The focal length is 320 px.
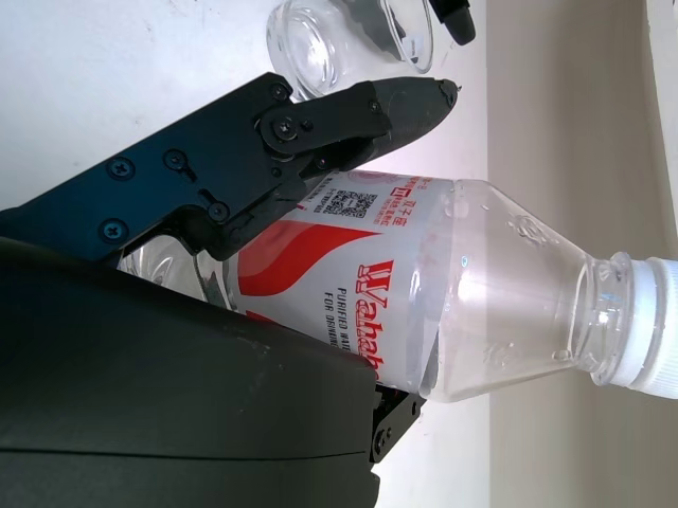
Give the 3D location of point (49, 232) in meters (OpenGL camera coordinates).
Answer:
(-0.049, 0.003, -0.055)

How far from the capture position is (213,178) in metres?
0.067

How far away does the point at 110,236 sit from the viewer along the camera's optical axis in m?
0.059

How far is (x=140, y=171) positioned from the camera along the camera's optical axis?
0.202 feet

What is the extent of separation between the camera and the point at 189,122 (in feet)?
0.218

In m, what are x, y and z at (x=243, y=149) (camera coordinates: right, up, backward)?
(-0.019, 0.022, -0.071)

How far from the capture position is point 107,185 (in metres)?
0.059

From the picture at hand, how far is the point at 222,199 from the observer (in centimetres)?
6.8

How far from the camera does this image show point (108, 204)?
0.059m

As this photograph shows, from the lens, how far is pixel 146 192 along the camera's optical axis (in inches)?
2.43

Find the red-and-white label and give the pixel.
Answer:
(350,292)
